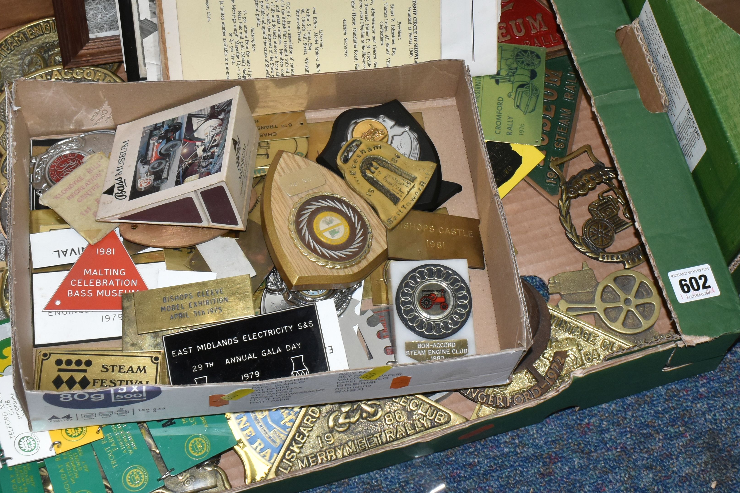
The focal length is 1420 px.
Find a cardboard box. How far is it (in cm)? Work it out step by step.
Location: (321, 106)
Edges: (9, 246), (506, 229)
Span in pixels = √((506 - 9)² + (246 - 229)²) = 497 px
Physical span ≈ 30.9 cm
Depth = focal length · physical span / span in pixels = 1420 · 30.9 / 497 = 88.3 cm
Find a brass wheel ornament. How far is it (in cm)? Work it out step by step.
Location: (596, 210)
Edges: (569, 153), (624, 266)
Span in pixels = √((624 - 569)² + (266 - 153)²) = 126 px
Physical span ≈ 8.6 cm
Depth = focal length · physical span / span in pixels = 1420 · 8.6 / 126 = 96.9 cm
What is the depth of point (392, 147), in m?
0.91
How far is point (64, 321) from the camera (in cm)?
86.0
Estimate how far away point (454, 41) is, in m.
0.94
